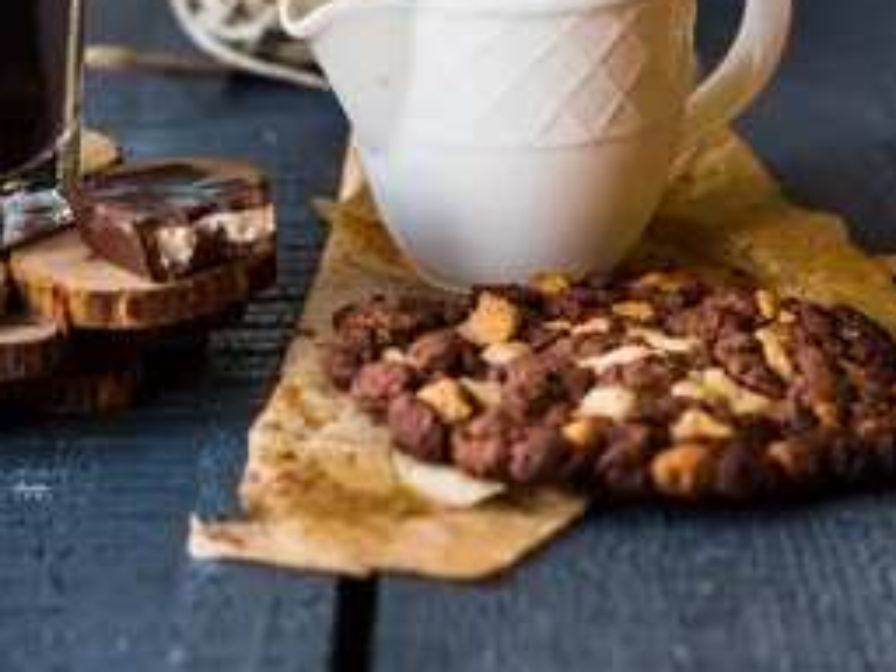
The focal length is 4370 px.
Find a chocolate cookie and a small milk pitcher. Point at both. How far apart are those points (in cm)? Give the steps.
Chocolate cookie: pixel (642, 386), depth ≈ 73.9 cm
Small milk pitcher: pixel (530, 71), depth ≈ 77.8 cm
Offset across the image ≈ 5.4 cm
Depth offset = 77.8 − 73.9 = 3.9 cm
Straight-line distance = √(offset across the image² + depth offset²) = √(5.4² + 3.9²) = 6.7 cm
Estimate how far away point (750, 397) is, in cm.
74.0
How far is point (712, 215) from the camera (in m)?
0.849
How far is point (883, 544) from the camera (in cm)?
71.9
